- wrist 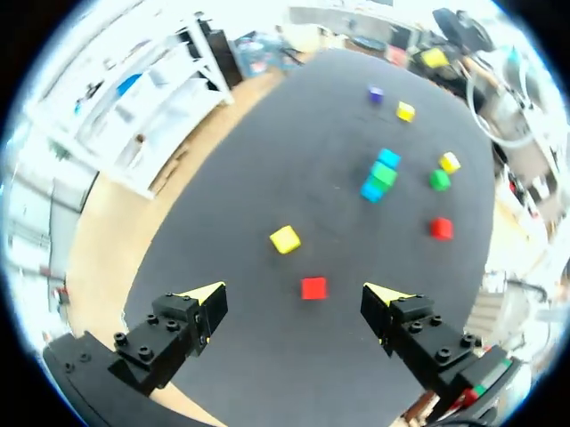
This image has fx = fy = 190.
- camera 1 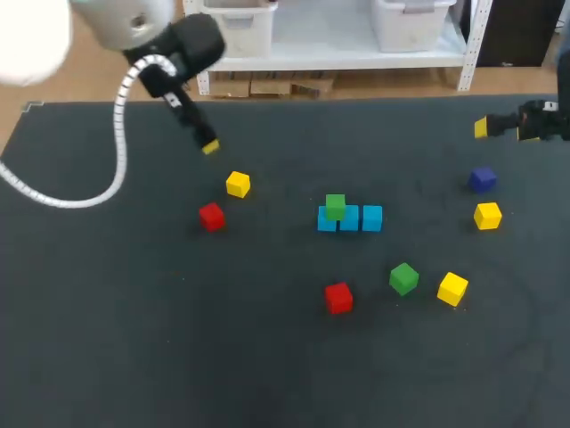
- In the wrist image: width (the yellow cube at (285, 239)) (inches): 1.5
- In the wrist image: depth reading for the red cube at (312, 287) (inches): 10.0
